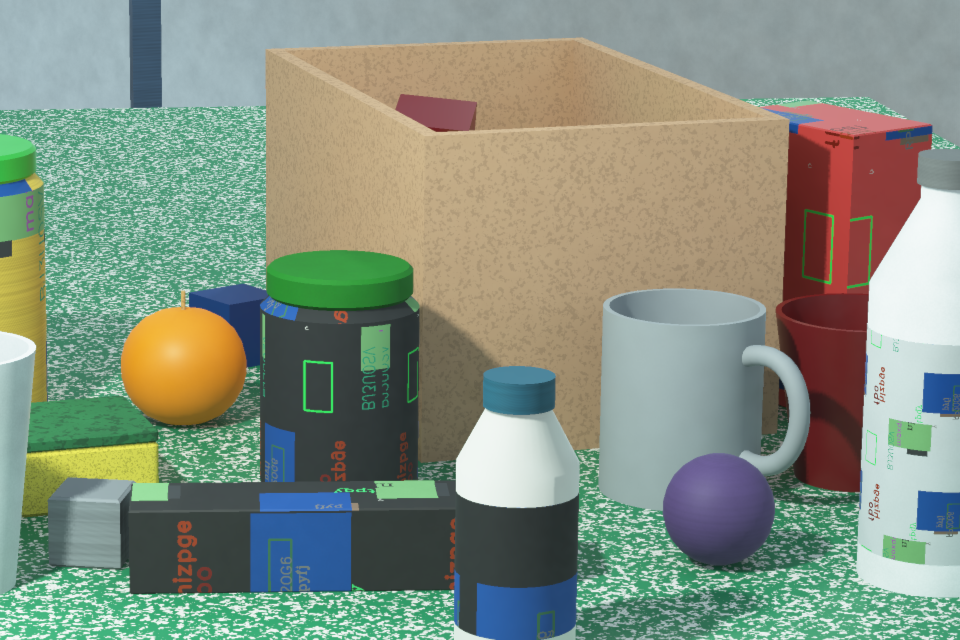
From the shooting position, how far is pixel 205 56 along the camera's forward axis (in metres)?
6.631

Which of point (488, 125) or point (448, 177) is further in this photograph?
point (488, 125)

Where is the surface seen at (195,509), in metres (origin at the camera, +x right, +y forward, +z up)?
(-0.126, 1.359, -0.084)

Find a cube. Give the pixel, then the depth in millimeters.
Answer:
[89,523], 1393 millimeters

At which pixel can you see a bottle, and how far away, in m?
[516,515], 1.255 m

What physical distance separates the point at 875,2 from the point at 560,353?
157.98 inches

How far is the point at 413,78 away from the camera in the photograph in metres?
1.835

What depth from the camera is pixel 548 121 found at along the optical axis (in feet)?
6.136

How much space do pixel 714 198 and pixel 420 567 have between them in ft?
1.048

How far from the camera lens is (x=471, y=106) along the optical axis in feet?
5.867

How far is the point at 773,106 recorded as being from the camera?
170.7 centimetres

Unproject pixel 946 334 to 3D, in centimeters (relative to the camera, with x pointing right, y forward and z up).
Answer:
(20.5, 134.9, -0.6)

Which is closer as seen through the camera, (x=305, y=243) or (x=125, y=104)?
(x=305, y=243)

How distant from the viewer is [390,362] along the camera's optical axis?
57.67 inches

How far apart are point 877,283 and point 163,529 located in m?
0.336

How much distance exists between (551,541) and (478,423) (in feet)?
0.188

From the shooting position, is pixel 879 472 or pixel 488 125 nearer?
pixel 879 472

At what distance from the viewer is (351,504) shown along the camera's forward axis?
1.370 metres

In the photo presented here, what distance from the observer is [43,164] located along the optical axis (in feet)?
7.721
